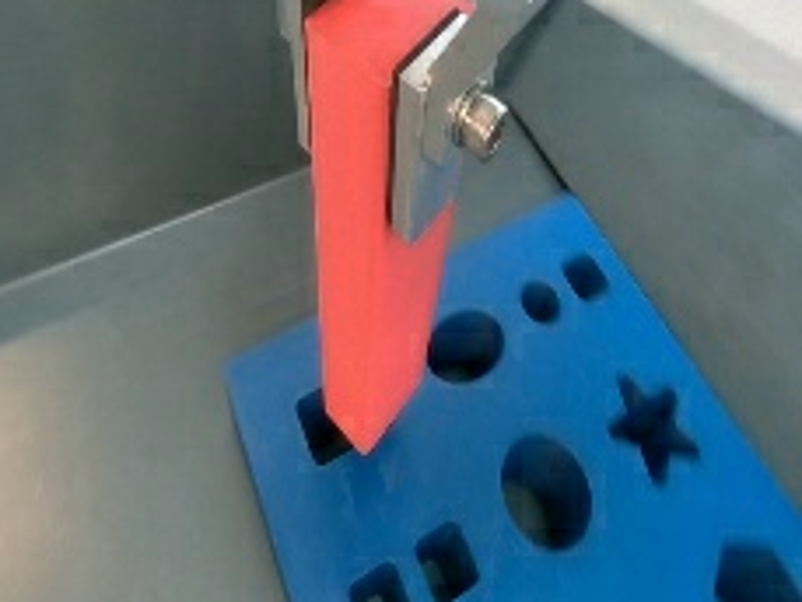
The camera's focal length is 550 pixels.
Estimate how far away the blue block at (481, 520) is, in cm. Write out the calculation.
Real span ≈ 23.4 cm
Opposite edges: (286, 580), (745, 441)
Span in pixels = √((745 − 286)² + (580 − 441)²) = 480 px
Depth = focal length × real span ÷ span in pixels = 550 × 23.4 ÷ 480 = 26.8 cm
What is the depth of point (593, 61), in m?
0.404
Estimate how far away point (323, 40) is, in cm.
11.8
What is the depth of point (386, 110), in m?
0.119
